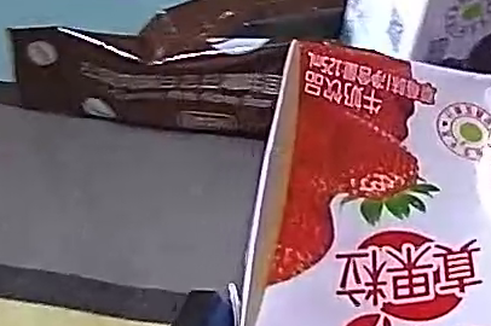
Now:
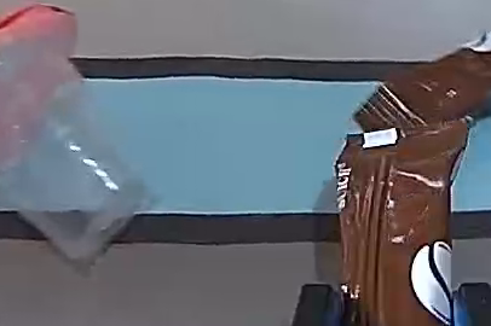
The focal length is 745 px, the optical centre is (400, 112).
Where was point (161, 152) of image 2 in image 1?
out of view
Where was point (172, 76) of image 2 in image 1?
out of view
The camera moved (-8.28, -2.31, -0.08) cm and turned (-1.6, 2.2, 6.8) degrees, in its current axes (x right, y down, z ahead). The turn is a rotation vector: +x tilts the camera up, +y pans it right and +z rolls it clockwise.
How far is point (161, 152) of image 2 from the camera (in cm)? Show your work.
Match in image 1: out of view, so can't triangulate
Estimated depth ≈ 17.3 cm
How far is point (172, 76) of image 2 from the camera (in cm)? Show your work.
Match in image 1: out of view, so can't triangulate
Estimated depth ≈ 19.1 cm
